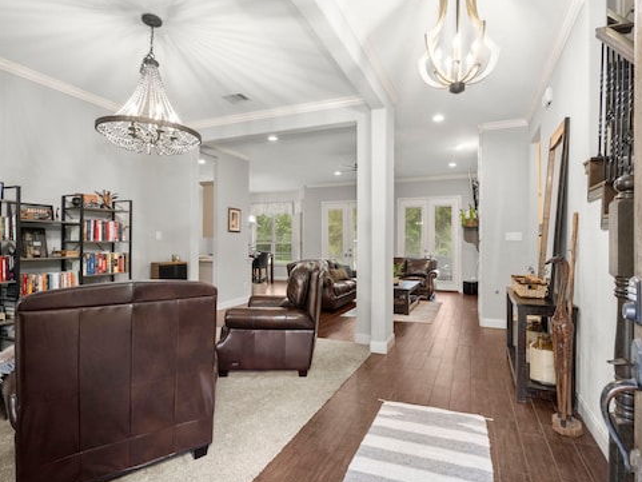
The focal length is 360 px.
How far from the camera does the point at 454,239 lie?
836 cm

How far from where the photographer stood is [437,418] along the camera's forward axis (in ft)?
7.28

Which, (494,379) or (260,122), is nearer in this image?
(494,379)

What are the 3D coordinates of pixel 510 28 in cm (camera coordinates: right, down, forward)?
(145, -161, 269)

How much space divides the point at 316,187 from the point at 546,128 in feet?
23.5

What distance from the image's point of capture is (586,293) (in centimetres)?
215

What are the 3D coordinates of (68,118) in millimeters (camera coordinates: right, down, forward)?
(-2719, -1325, 4066)

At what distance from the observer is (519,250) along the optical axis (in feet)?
15.1

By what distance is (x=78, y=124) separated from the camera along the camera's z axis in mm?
4151

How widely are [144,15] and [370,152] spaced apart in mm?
2293

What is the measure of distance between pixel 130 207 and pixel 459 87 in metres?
3.91

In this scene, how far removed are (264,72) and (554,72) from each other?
260 centimetres

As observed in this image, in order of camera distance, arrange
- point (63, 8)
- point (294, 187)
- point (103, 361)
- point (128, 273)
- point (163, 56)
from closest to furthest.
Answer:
point (103, 361) < point (63, 8) < point (163, 56) < point (128, 273) < point (294, 187)

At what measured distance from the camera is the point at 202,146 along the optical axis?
5.32 meters

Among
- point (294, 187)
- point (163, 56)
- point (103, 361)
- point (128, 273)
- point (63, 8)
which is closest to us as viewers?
point (103, 361)

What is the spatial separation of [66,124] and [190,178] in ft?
4.84

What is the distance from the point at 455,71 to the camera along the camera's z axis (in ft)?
7.07

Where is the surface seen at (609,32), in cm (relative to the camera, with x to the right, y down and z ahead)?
(93, -67, 112)

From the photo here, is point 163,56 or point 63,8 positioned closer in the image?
point 63,8

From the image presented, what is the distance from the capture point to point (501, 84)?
11.8 ft

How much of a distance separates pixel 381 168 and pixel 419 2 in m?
1.55

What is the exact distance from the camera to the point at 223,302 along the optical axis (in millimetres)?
6141
